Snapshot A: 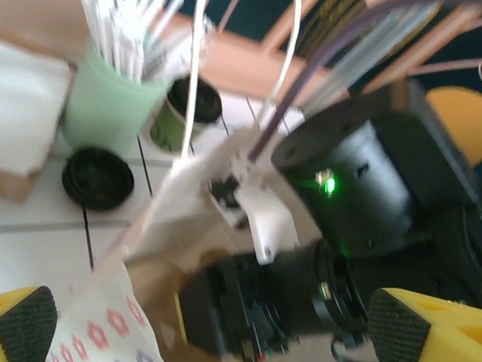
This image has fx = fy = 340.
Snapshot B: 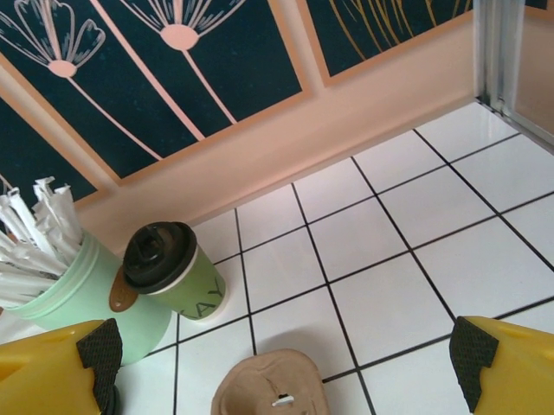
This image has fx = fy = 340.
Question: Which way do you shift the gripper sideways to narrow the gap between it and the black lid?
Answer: left

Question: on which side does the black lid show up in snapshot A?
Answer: left

